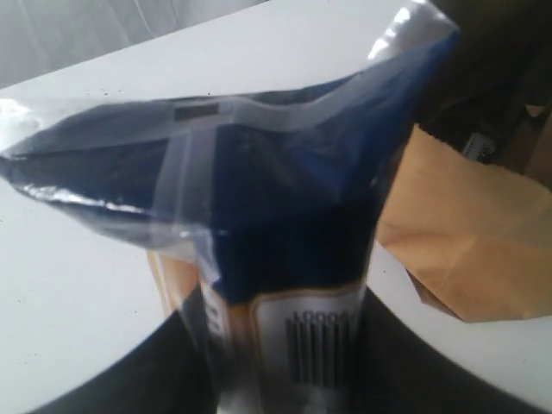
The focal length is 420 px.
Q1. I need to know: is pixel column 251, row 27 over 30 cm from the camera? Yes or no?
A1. yes

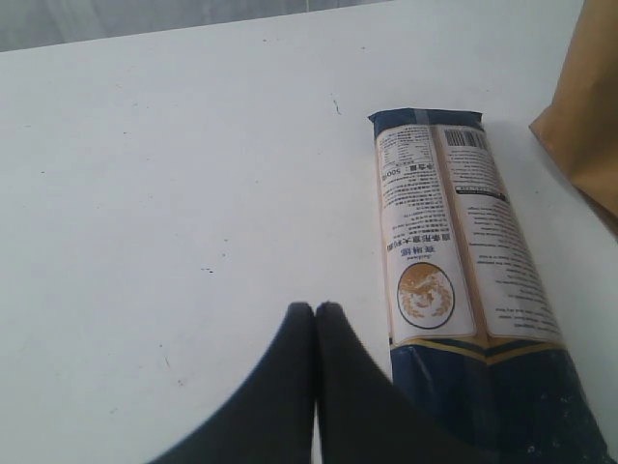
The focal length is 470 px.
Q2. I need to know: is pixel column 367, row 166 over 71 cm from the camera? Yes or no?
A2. no

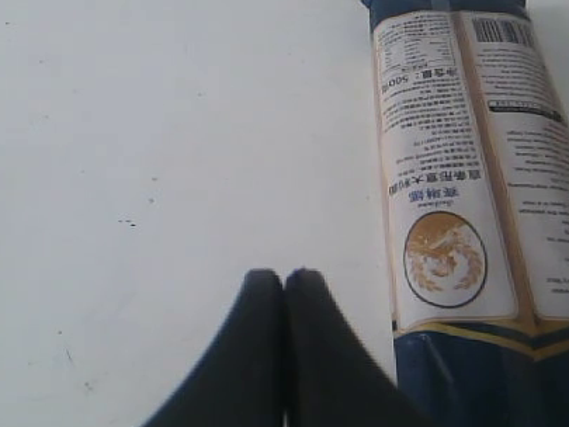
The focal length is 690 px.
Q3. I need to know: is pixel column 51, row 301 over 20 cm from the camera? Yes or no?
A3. yes

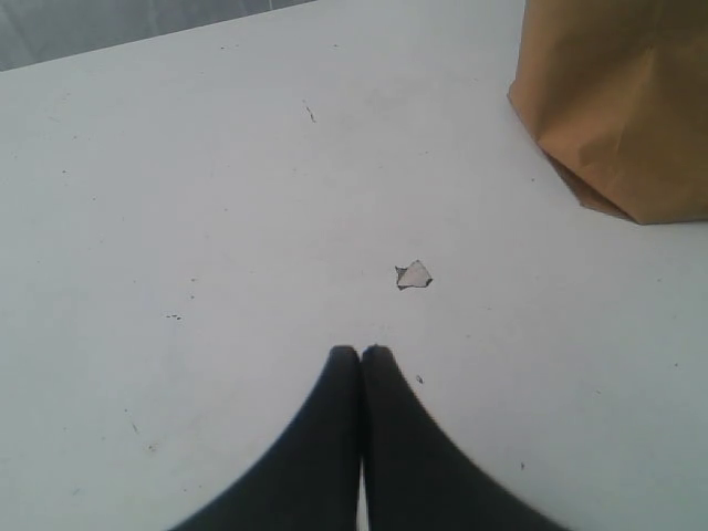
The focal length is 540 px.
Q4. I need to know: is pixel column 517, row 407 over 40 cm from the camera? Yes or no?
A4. no

